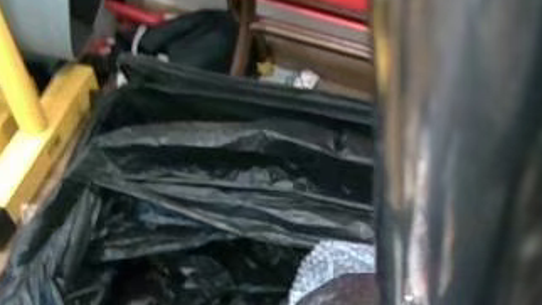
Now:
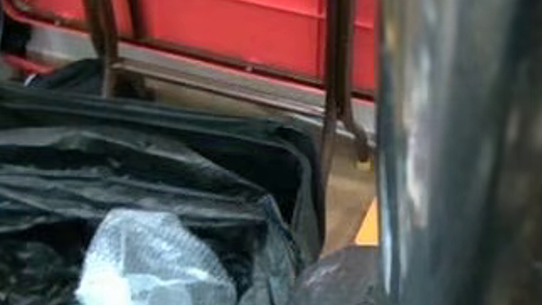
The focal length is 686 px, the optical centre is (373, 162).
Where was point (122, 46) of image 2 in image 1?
[259, 2]
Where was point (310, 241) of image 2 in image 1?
hidden
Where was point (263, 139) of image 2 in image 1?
hidden
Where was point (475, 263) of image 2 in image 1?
on the gripper
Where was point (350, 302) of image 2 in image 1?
on the gripper
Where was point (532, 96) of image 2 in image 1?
on the gripper
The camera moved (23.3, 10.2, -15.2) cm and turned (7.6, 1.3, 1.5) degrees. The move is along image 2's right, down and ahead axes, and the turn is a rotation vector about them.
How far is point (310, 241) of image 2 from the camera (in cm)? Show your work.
Match in image 1: hidden, so can't triangulate
Depth by eye ≈ 85.2 cm
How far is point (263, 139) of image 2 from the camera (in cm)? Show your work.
Match in image 1: hidden, so can't triangulate
Depth by eye ≈ 88.4 cm
